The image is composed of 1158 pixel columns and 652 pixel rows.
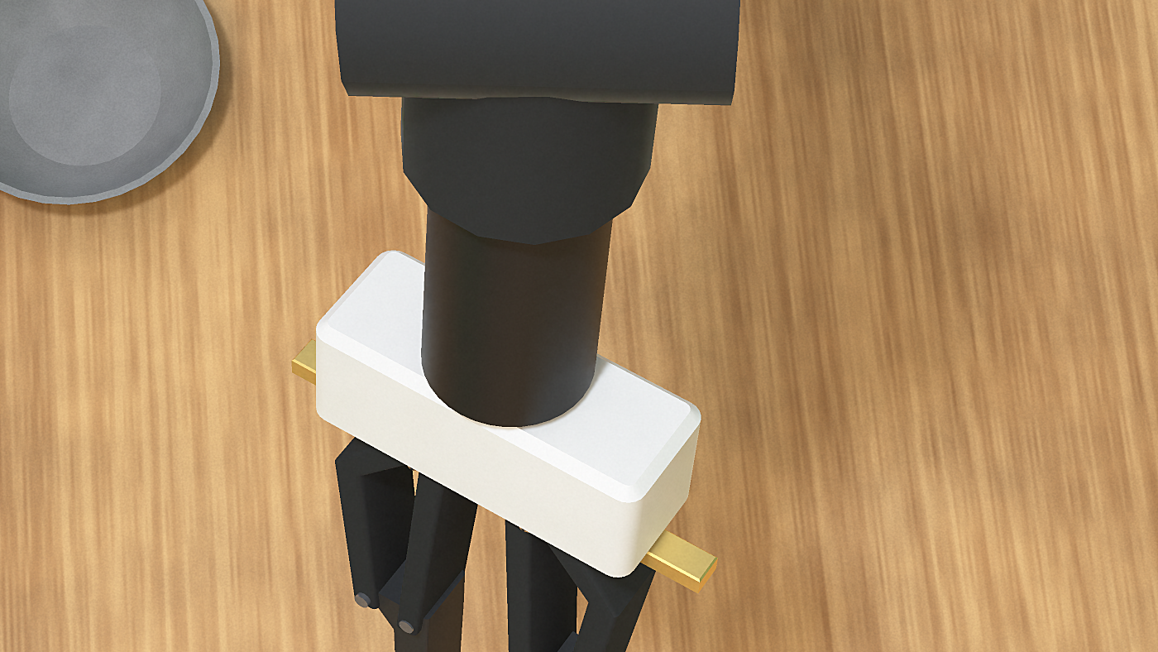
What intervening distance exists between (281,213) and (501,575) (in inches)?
6.88

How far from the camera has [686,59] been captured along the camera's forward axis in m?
0.586

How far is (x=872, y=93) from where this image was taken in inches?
46.83

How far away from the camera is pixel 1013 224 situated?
1.171m

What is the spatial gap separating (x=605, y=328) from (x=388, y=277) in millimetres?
425

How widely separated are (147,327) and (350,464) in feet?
1.330

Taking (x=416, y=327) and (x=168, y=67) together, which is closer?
(x=416, y=327)

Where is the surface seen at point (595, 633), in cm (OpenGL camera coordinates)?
(0.4, -8.0, -76.0)

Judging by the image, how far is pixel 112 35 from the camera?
3.920ft

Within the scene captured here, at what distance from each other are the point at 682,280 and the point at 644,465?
1.517 feet

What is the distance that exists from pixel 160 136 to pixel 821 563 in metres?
0.316

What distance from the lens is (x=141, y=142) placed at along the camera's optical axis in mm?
1179

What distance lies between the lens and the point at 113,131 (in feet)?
3.877

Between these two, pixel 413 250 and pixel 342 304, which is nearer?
pixel 342 304

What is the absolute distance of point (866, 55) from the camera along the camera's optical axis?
1195 mm

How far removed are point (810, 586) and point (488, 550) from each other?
125mm

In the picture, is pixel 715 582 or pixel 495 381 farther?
pixel 715 582

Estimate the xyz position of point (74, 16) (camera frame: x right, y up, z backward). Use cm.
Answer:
(-20.7, 12.7, -119.5)

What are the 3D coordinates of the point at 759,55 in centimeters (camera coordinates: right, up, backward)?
(7.4, 11.1, -119.5)

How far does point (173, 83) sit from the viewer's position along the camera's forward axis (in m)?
1.184

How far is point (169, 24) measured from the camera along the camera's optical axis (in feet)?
3.889
